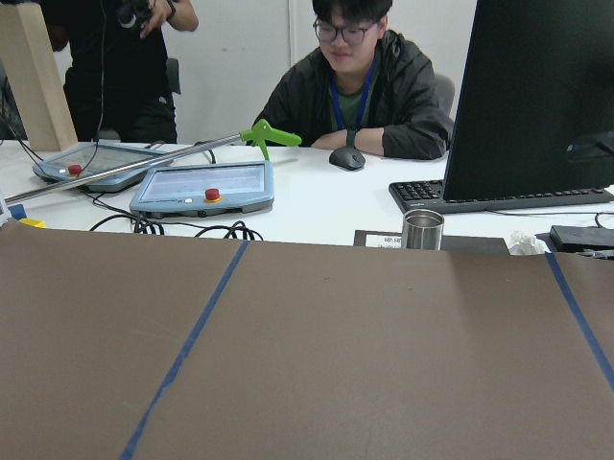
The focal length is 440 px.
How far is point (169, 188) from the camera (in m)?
0.978
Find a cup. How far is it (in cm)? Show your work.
Pixel: (423, 224)
Endpoints: (402, 227), (441, 231)
Apparent size = sqrt((441 - 402)^2 + (231 - 227)^2) = 39 px
True size ≈ 5.4 cm
Depth = focal length * true size / apparent size = 440 * 5.4 / 39 = 60.9 cm
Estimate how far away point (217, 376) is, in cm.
41.2
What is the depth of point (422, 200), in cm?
91.2
